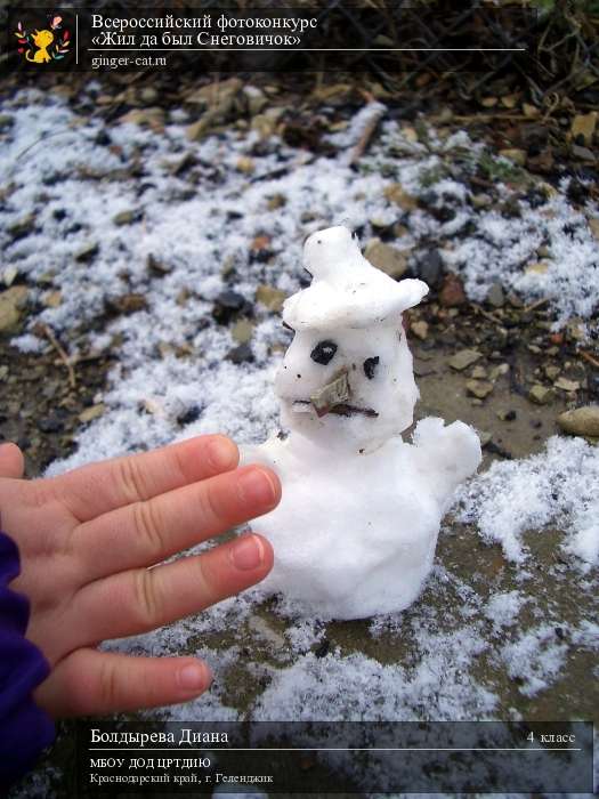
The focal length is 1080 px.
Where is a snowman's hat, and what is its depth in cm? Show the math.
Pixel: (347, 288)
Endpoints: (313, 281), (419, 301)
Size in pixels = √((419 − 313)² + (301 − 281)²) = 108 px
Actual size ≈ 3.4 cm
Depth = focal length × actual size / size in pixels = 1080 × 3.4 / 108 = 34.0 cm
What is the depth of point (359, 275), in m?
0.346
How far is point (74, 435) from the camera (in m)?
0.500
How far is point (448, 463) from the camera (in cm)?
39.4
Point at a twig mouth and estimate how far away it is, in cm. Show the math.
Pixel: (336, 409)
Endpoints: (292, 405), (378, 414)
Size in pixels = √((378 − 292)² + (414 − 405)²) = 86 px
Actual size ≈ 2.9 cm
Depth = focal length × actual size / size in pixels = 1080 × 2.9 / 86 = 36.4 cm
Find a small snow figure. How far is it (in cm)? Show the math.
Pixel: (354, 443)
Endpoints: (343, 227), (361, 614)
Size in pixels = √((361 − 343)² + (614 − 227)²) = 387 px
Actual size ≈ 13.7 cm
Depth = focal length × actual size / size in pixels = 1080 × 13.7 / 387 = 38.2 cm
